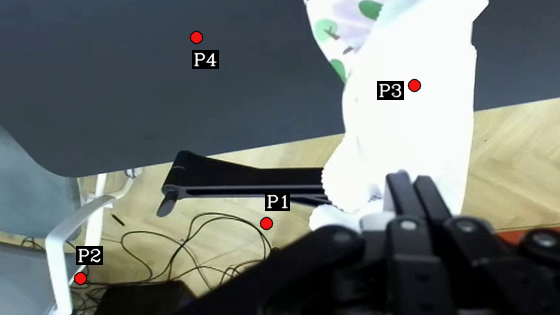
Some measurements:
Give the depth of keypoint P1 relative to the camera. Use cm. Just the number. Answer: 218.2
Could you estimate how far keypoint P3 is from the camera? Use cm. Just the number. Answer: 17.5
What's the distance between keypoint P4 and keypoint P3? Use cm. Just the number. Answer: 48.3
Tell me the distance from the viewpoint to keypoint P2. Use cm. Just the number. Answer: 281.8
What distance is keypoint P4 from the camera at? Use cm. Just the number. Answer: 61.5
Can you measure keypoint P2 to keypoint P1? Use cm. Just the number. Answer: 128.6
